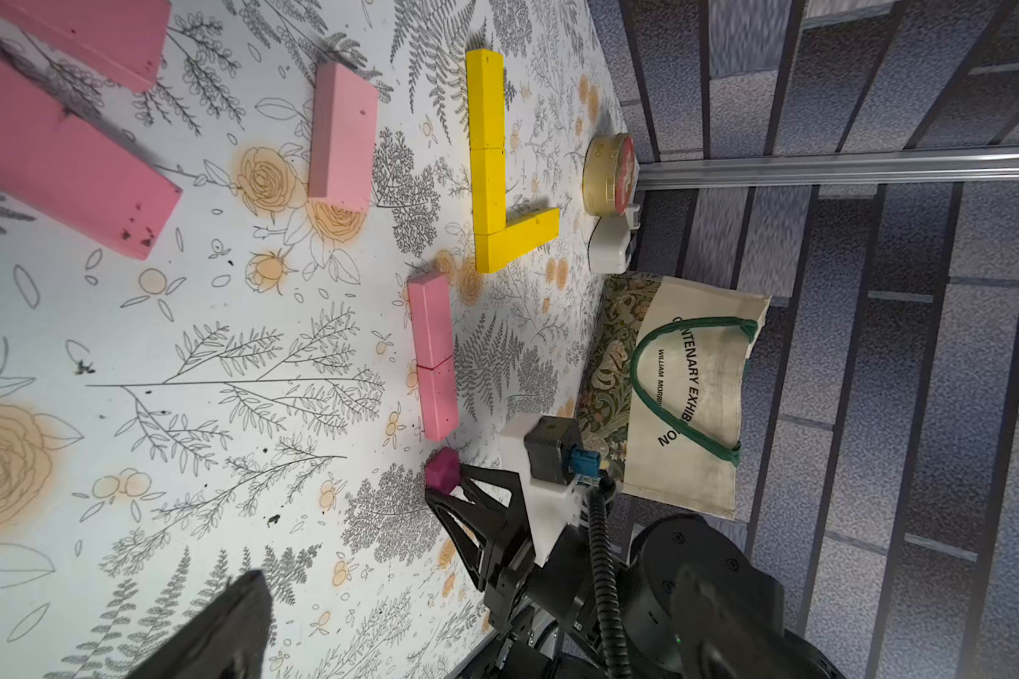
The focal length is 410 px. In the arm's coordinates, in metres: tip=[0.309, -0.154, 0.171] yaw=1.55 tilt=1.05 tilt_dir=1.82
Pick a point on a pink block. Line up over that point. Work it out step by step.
Pink block: at (45, 150)
Going straight down, the gripper lands at: (155, 437)
Error right in the picture ≈ -0.020 m
Error up in the picture ≈ 0.098 m
Picture right, in the arm's axes = (cos(yaw), sin(yaw)) = (cos(1.55), sin(1.55)) = (0.021, 1.000)
Picture up, in the arm's axes = (-sin(yaw), cos(yaw)) = (-1.000, 0.021)
Move = error right · picture right + error up · picture up = -0.020 · (0.021, 1.000) + 0.098 · (-1.000, 0.021) = (-0.098, -0.018) m
Target = tip + move = (0.309, -0.154) + (-0.098, -0.018) = (0.211, -0.172) m
Length of the move = √((-0.098)² + (-0.018)²) = 0.100 m
Lined up to begin with (within 0.02 m)? 0.100 ≥ 0.02, so no
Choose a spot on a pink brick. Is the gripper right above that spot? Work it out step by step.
Pink brick: at (430, 286)
Going straight down, the gripper lands at: (155, 437)
Error right in the picture ≈ 0.162 m
Error up in the picture ≈ 0.046 m
Picture right, in the arm's axes = (cos(yaw), sin(yaw)) = (cos(1.55), sin(1.55)) = (0.021, 1.000)
Picture up, in the arm's axes = (-sin(yaw), cos(yaw)) = (-1.000, 0.021)
Move = error right · picture right + error up · picture up = 0.162 · (0.021, 1.000) + 0.046 · (-1.000, 0.021) = (-0.043, 0.163) m
Target = tip + move = (0.309, -0.154) + (-0.043, 0.163) = (0.266, 0.009) m
Length of the move = √((-0.043)² + 0.163²) = 0.169 m
Lined up (within 0.02 m)? 0.169 ≥ 0.02, so no
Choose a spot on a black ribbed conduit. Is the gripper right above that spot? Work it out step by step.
Black ribbed conduit: at (597, 524)
Going straight down, the gripper lands at: (155, 437)
Error right in the picture ≈ 0.137 m
Error up in the picture ≈ -0.067 m
Picture right, in the arm's axes = (cos(yaw), sin(yaw)) = (cos(1.55), sin(1.55)) = (0.021, 1.000)
Picture up, in the arm's axes = (-sin(yaw), cos(yaw)) = (-1.000, 0.021)
Move = error right · picture right + error up · picture up = 0.137 · (0.021, 1.000) + (-0.067) · (-1.000, 0.021) = (0.070, 0.136) m
Target = tip + move = (0.309, -0.154) + (0.070, 0.136) = (0.379, -0.018) m
Length of the move = √(0.070² + 0.136²) = 0.153 m
Lined up (within 0.02 m)? 0.153 ≥ 0.02, so no
